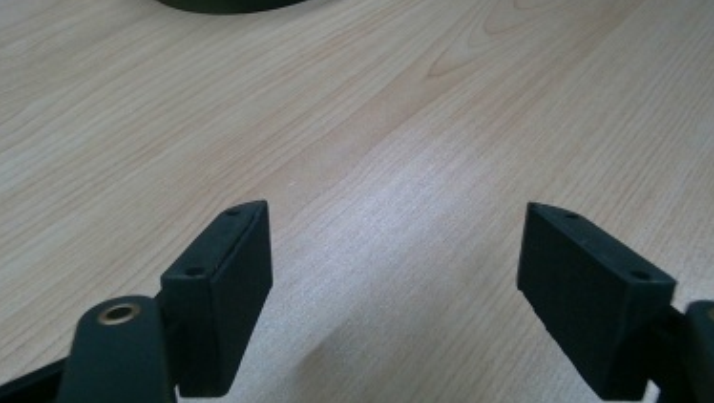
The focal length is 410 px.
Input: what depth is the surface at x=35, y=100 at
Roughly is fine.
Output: 191mm.
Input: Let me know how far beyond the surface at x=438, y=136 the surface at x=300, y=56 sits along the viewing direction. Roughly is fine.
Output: 36mm.
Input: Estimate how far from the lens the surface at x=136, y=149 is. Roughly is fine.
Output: 169mm.
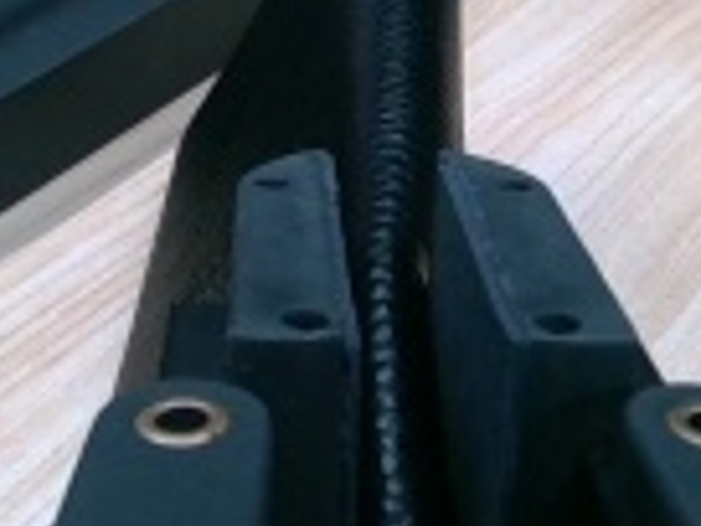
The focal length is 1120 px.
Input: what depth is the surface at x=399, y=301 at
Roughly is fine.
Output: 112mm.
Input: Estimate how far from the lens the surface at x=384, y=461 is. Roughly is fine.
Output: 94mm.
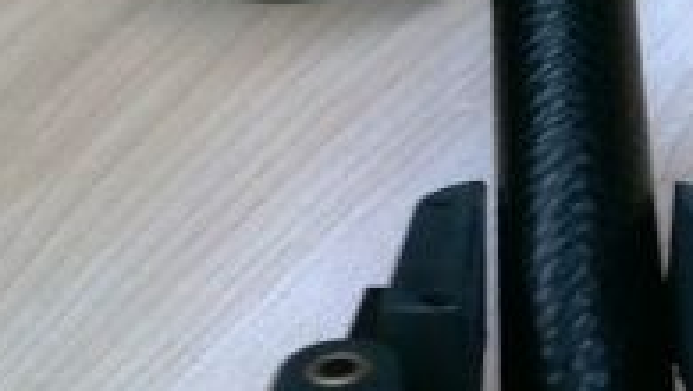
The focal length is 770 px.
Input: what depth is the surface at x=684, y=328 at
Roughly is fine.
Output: 87mm.
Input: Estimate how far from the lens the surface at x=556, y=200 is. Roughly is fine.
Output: 93mm.
